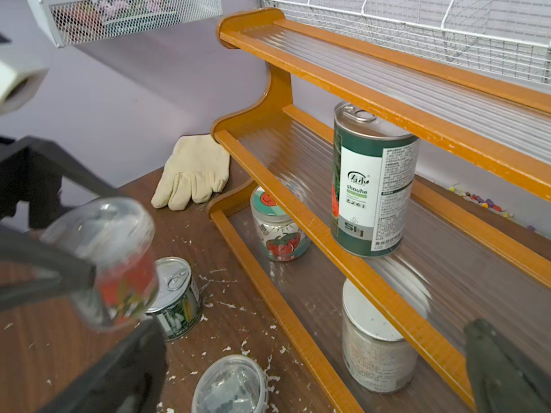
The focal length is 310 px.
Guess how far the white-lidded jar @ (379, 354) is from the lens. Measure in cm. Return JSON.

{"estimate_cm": 29.4}

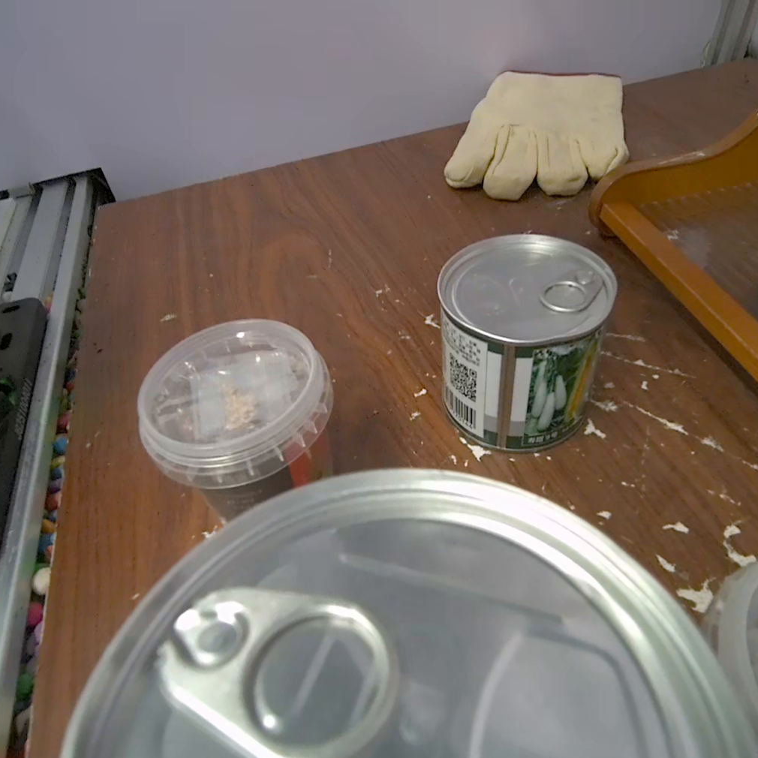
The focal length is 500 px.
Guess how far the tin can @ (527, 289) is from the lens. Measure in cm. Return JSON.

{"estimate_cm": 21.3}

